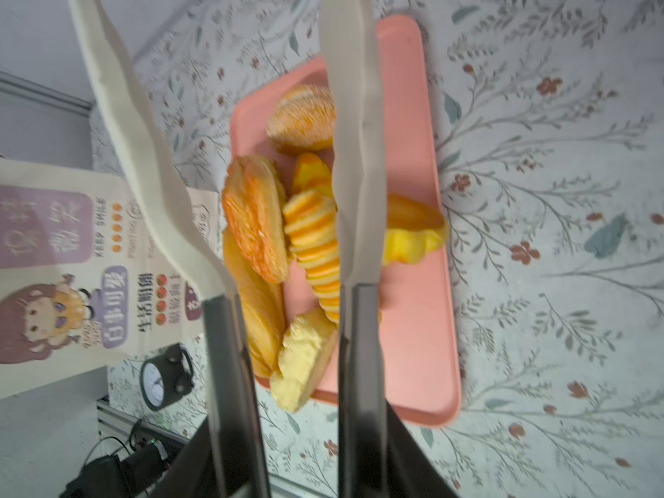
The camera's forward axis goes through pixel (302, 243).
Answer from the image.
Prompt: Where does the orange-brown pastry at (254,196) lie, in centimeters, relative to the point between the gripper's closed fingertips? Use camera axes x right, y up, z backward.
Response: [-4.2, 8.9, -15.4]

